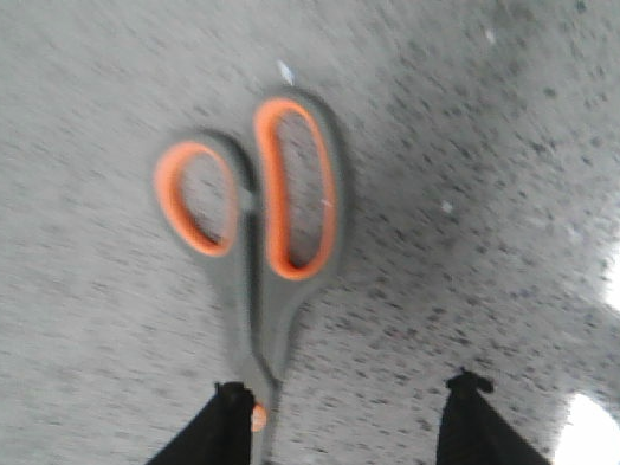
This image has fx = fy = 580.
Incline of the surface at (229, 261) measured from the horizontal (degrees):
23°
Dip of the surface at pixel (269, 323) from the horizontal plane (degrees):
4°
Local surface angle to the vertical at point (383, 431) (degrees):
90°
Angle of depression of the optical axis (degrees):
69°
